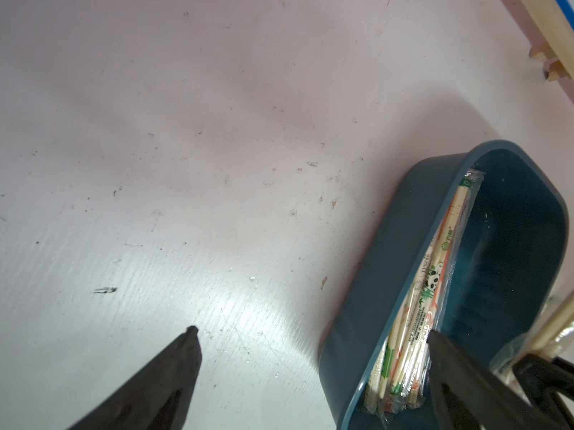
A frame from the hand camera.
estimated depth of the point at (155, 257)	16 centimeters
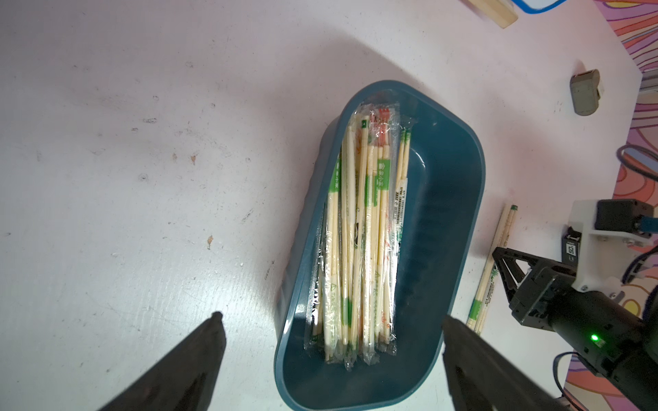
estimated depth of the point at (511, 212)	35 centimeters
